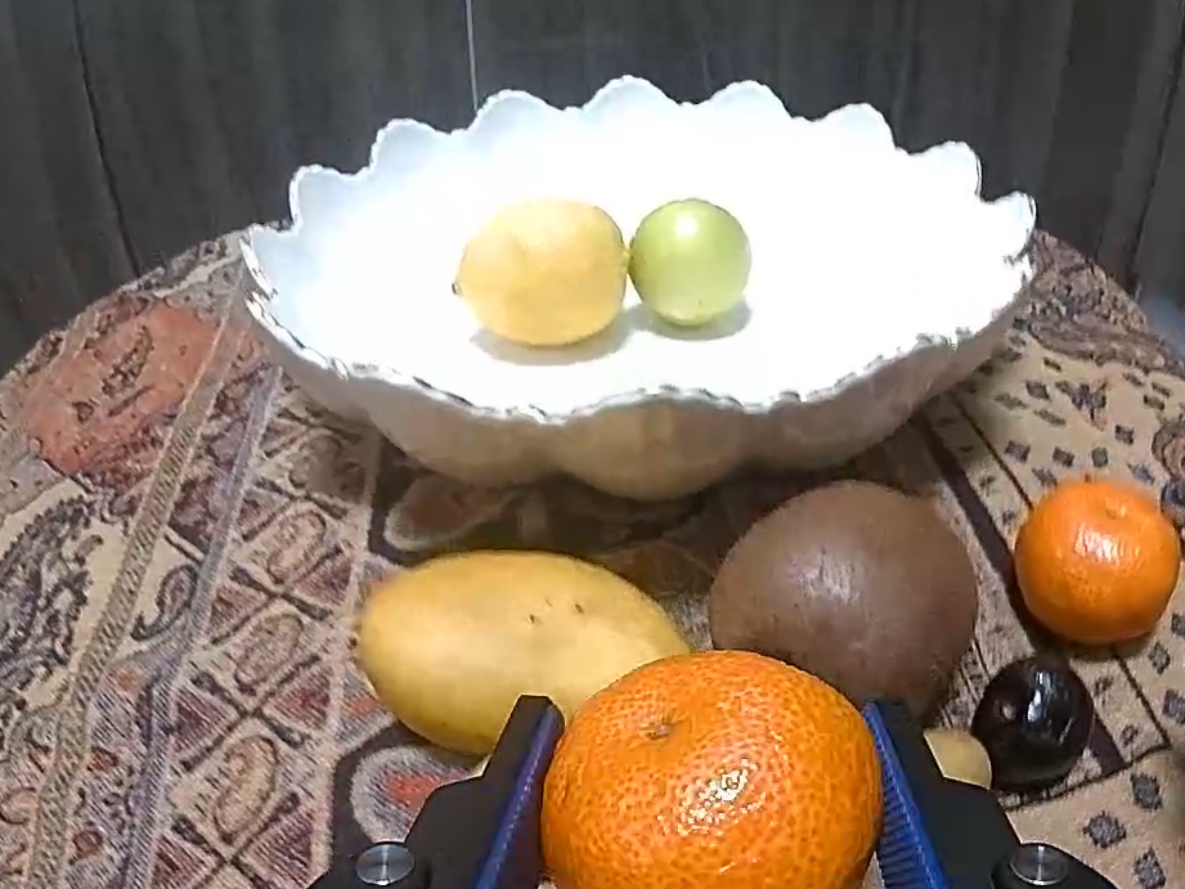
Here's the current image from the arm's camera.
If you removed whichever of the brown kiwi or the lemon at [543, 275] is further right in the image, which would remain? the lemon
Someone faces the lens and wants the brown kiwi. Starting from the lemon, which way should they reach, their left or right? left
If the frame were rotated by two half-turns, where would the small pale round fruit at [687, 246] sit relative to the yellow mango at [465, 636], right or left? right
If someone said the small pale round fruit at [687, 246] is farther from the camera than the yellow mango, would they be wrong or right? right
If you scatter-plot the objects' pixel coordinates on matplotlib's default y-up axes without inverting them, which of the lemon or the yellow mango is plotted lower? the lemon
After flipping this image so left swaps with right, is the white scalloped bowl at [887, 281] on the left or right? left
